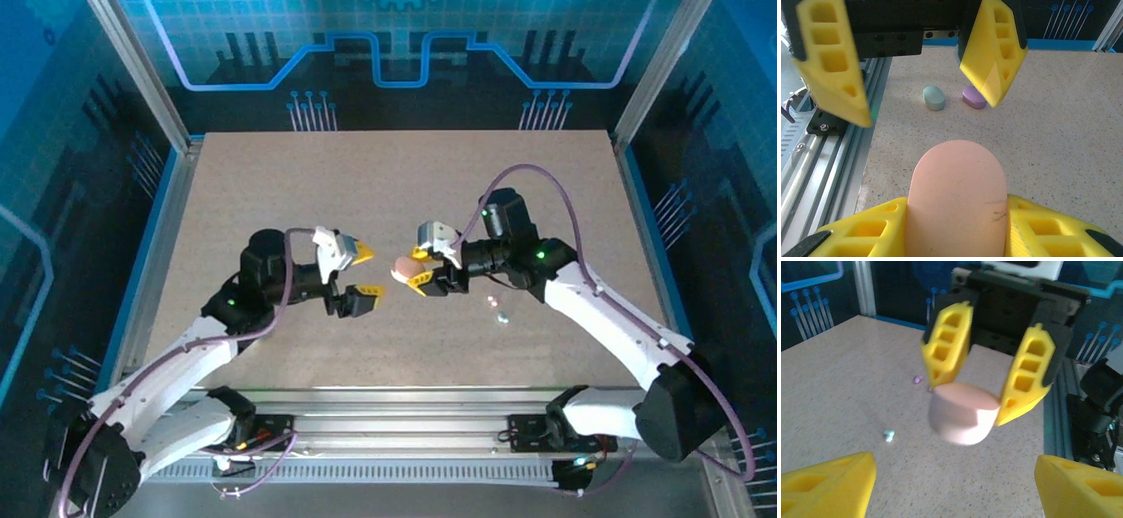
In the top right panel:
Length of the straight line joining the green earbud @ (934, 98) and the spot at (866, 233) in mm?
383mm

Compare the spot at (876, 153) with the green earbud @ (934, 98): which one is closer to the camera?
The spot at (876, 153)

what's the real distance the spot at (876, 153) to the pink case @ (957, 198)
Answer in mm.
327mm

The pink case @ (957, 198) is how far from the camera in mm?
81mm

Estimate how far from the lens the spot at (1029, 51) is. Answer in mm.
629mm

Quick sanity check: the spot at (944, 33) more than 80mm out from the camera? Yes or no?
Yes

